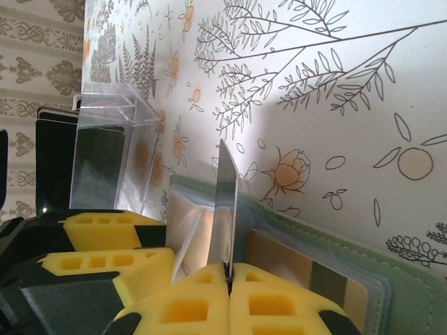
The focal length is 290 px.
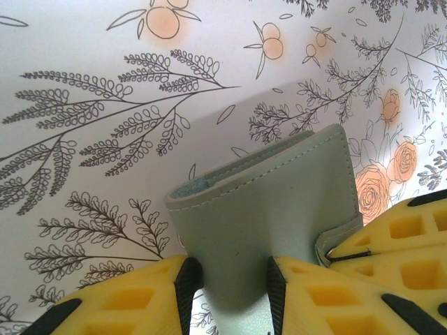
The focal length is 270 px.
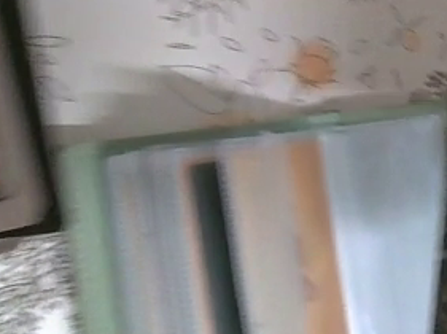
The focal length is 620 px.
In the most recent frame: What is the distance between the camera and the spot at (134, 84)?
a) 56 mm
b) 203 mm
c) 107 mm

b) 203 mm

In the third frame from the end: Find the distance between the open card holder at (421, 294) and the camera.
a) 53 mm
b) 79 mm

b) 79 mm

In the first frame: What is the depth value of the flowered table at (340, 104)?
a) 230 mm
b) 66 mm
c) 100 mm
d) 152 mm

c) 100 mm

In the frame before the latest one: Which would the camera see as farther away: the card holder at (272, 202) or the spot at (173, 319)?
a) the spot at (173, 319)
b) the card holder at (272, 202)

b) the card holder at (272, 202)

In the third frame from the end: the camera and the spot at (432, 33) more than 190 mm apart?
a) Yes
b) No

b) No

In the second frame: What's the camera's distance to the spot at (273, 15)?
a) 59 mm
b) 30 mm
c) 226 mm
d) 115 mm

d) 115 mm

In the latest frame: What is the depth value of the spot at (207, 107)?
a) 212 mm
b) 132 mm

a) 212 mm

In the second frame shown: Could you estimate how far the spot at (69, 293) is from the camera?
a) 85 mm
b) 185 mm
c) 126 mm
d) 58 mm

a) 85 mm

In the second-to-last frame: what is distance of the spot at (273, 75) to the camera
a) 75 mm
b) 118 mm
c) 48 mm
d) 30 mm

b) 118 mm

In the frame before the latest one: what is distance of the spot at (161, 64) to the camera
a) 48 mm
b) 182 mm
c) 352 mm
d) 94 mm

d) 94 mm

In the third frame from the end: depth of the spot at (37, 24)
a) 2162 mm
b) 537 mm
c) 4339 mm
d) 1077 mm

b) 537 mm

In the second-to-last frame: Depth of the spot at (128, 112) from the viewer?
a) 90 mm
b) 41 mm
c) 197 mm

a) 90 mm

